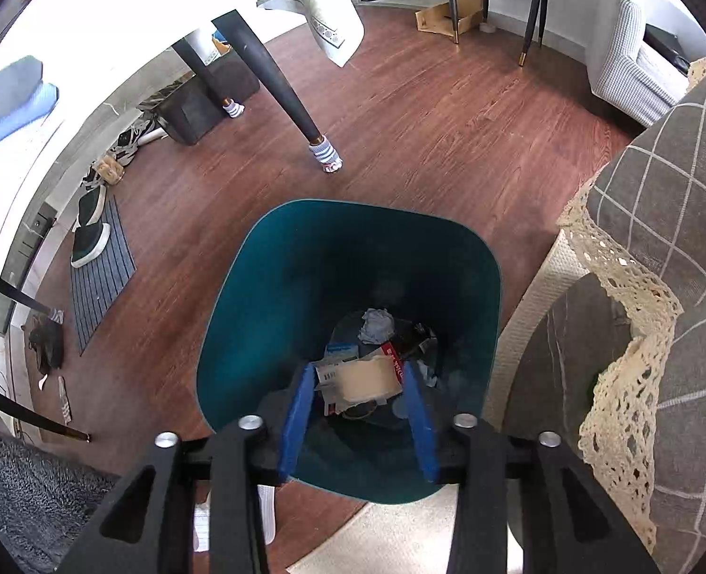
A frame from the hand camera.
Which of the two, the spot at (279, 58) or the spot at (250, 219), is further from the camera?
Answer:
the spot at (279, 58)
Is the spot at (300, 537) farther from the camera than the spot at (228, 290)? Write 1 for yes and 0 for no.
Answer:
1
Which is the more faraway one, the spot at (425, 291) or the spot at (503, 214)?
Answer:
the spot at (503, 214)
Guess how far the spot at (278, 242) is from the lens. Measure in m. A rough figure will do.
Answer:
roughly 0.29 metres
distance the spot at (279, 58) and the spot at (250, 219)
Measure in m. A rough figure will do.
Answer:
roughly 0.99 metres
